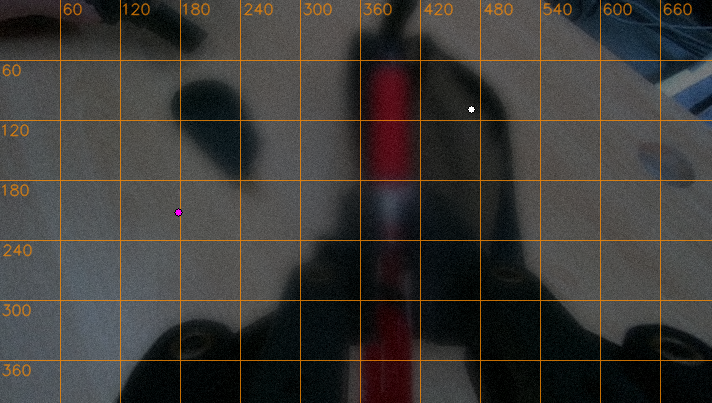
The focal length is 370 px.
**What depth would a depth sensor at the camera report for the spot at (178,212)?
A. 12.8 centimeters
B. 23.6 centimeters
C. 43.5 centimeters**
B.

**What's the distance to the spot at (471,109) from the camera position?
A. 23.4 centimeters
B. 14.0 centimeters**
A.

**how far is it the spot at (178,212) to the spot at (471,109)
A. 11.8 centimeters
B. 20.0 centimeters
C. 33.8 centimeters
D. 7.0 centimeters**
B.

